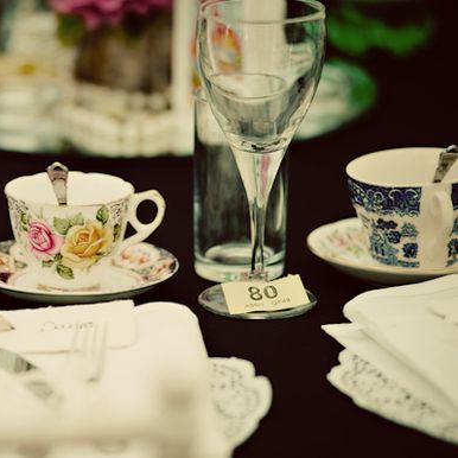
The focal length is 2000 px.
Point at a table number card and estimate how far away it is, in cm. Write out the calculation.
Location: (265, 294)
Edge pixels: (224, 298), (306, 292)
Size in pixels = sqrt((306 - 224)**2 + (298 - 292)**2) = 82 px
Real size ~ 5.5 cm
Distance from the camera = focal length * real size / size in pixels = 2000 * 5.5 / 82 = 134.1 cm
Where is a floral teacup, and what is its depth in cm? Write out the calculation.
Location: (76, 226)
Edge pixels: (13, 234), (163, 214)
Size in pixels = sqrt((163 - 13)**2 + (234 - 214)**2) = 151 px
Real size ~ 10.1 cm
Distance from the camera = focal length * real size / size in pixels = 2000 * 10.1 / 151 = 133.8 cm
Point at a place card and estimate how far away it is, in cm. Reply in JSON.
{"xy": [65, 324], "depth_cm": 125.7}
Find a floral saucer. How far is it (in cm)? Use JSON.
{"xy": [113, 285], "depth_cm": 137.1}
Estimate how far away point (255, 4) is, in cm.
163.8
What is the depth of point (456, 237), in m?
1.37
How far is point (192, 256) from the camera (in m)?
1.46
